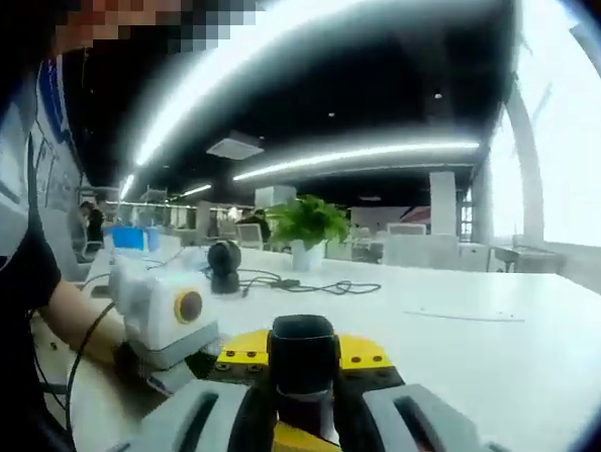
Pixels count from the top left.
At what distance from the camera does the black cap located at (303, 358) appear? Give it in cm. Just the number.
8.5
I'd like the distance from the camera to point (340, 308). Give it in cm. Just the number.
45.6
What distance separates point (201, 120) from the camera? Give it in cm. Just the number.
295.6
What's the distance from my viewpoint to point (325, 342)? Give it in cm. Just the number.
8.7
